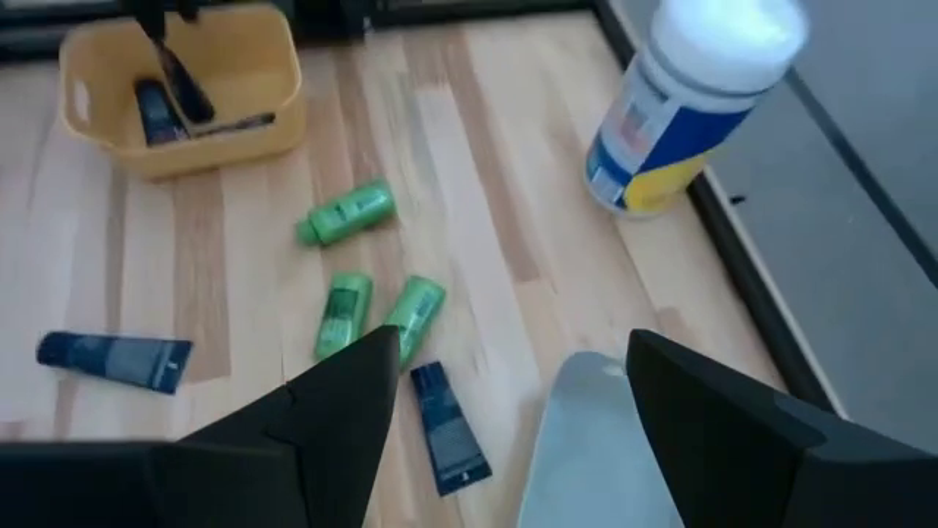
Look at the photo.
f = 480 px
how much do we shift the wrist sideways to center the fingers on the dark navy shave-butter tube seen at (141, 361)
286 millimetres left
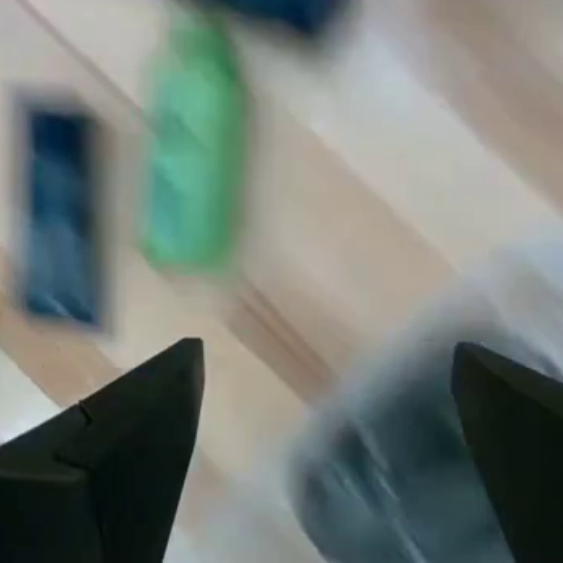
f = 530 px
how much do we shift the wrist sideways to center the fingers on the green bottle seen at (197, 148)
43 millimetres left
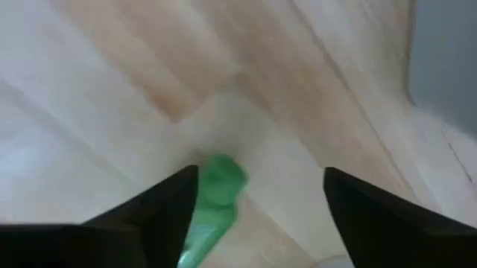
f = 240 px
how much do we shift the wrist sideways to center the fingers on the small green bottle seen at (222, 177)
19 millimetres left
